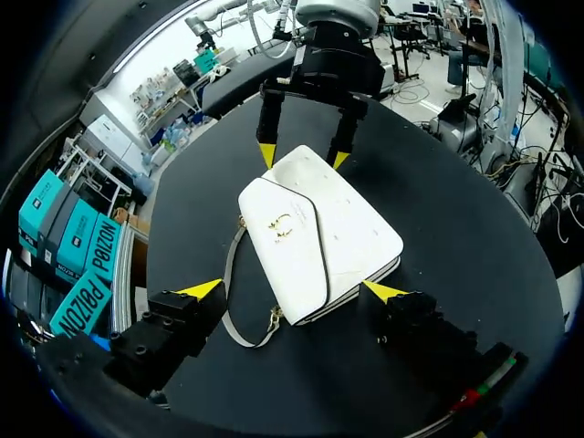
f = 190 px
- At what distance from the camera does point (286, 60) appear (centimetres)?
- About 84.2 cm.
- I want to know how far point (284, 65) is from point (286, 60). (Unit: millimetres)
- About 35 mm.
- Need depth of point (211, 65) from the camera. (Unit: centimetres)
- About 307.1 cm.
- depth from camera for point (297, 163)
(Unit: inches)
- About 9.9 in.
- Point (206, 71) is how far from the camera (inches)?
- About 123.6 in.
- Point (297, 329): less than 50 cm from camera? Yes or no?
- Yes.
